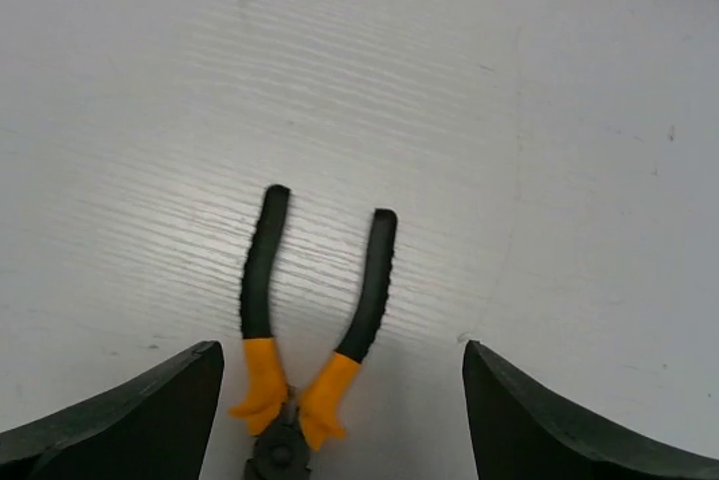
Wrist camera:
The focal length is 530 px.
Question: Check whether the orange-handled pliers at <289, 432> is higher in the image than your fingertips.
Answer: no

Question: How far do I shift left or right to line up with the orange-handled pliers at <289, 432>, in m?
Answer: left by 0.021 meters

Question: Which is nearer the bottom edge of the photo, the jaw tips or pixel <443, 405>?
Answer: pixel <443, 405>

